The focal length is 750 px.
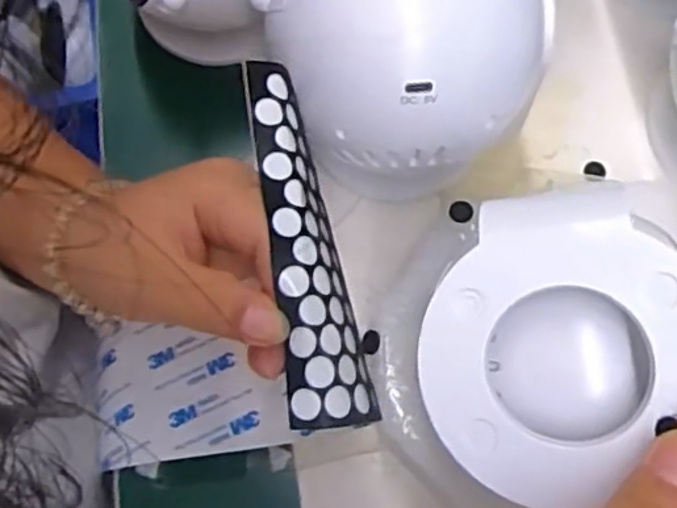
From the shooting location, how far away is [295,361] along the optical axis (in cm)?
23.7

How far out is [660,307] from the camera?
216 millimetres

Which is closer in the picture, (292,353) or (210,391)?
(292,353)

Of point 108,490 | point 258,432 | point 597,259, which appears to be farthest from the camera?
point 108,490

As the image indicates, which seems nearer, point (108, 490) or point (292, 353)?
point (292, 353)

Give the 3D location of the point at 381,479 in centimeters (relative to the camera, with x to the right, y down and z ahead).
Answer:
(1.9, 9.7, 32.4)

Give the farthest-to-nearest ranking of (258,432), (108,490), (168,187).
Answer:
(108,490) > (258,432) > (168,187)

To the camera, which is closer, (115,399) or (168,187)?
(168,187)

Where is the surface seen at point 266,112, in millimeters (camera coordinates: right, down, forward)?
(-24, -47, 248)

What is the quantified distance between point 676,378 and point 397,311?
119mm

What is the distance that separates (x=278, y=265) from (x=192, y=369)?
0.101 meters

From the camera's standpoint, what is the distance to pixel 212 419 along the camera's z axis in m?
0.308

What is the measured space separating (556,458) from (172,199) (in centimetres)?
14.7

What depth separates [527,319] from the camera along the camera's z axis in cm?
24.6

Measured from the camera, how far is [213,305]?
0.771 feet

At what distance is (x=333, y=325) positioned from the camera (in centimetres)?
24.1

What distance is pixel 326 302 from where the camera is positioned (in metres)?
0.242

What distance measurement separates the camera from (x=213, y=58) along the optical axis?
0.374 metres

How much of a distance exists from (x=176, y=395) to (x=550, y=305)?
15.9 centimetres

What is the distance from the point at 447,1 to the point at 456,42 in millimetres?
14

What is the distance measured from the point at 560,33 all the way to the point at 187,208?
0.241 meters

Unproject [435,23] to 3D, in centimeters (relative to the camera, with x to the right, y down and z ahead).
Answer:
(3.3, -7.8, 25.7)

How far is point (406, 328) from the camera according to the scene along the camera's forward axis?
310mm
